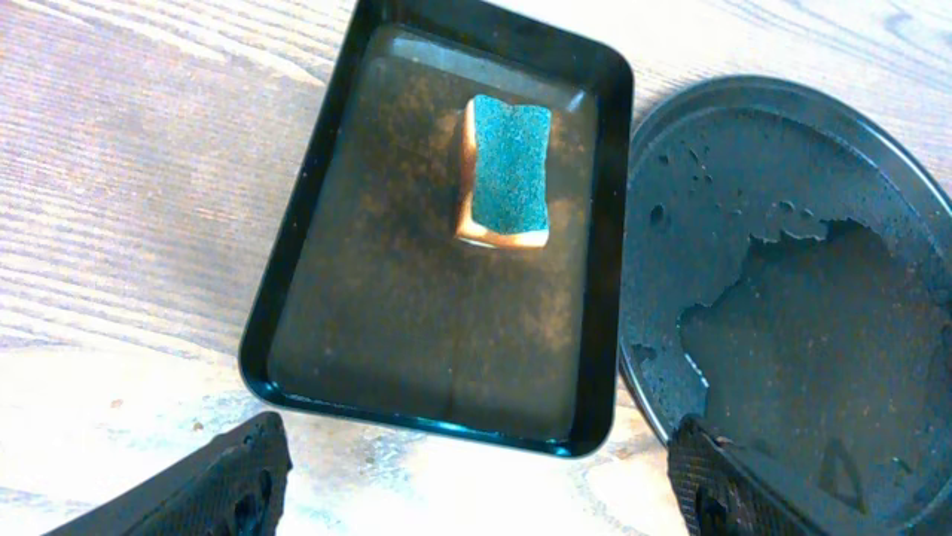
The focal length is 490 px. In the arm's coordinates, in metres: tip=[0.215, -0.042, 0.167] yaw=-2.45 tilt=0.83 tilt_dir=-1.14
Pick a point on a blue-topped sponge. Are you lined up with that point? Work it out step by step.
Blue-topped sponge: at (503, 213)
Spot straight below the gripper: (385, 437)
Gap right in the picture ≈ 0.056 m
Gap up in the picture ≈ 0.124 m
Picture right, in the arm's axes = (cos(yaw), sin(yaw)) = (cos(-2.45), sin(-2.45)) = (-0.770, -0.638)
Picture up, in the arm's axes = (-sin(yaw), cos(yaw)) = (0.638, -0.770)
Move = gap right * picture right + gap up * picture up = 0.056 * (-0.770, -0.638) + 0.124 * (0.638, -0.770) = (0.036, -0.131) m
Goal = tip + move = (0.215, -0.042) + (0.036, -0.131) = (0.251, -0.173) m
Length of the move = sqrt(0.036^2 + (-0.131)^2) = 0.136 m
Lined up (within 0.02 m)? 0.136 >= 0.02, so no
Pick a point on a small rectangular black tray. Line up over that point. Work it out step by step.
Small rectangular black tray: at (421, 332)
Spot straight below the gripper: (385, 437)
Gap right in the picture ≈ 0.015 m
Gap up in the picture ≈ 0.056 m
Picture right, in the arm's axes = (cos(yaw), sin(yaw)) = (cos(-2.45), sin(-2.45)) = (-0.770, -0.638)
Picture up, in the arm's axes = (-sin(yaw), cos(yaw)) = (0.638, -0.770)
Move = gap right * picture right + gap up * picture up = 0.015 * (-0.770, -0.638) + 0.056 * (0.638, -0.770) = (0.024, -0.053) m
Goal = tip + move = (0.215, -0.042) + (0.024, -0.053) = (0.239, -0.095) m
Length of the move = sqrt(0.024^2 + (-0.053)^2) = 0.058 m
Lined up already (within 0.02 m)? 0.058 >= 0.02, so no
